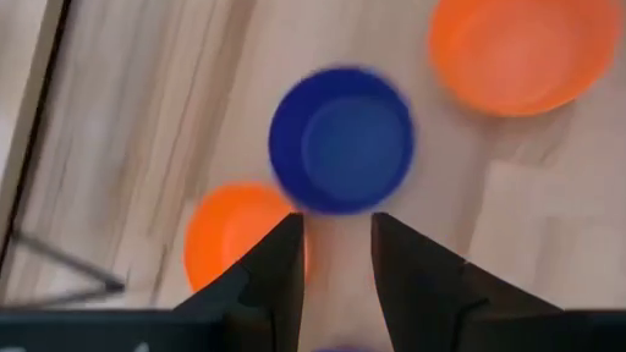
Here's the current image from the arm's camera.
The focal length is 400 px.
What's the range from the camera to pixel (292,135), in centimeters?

~36 cm

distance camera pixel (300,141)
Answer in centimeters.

~36 cm

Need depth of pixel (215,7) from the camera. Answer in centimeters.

~41 cm

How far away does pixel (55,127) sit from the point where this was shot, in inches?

~19 in

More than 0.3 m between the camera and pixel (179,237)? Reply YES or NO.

YES

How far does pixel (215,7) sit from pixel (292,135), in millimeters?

~170 mm

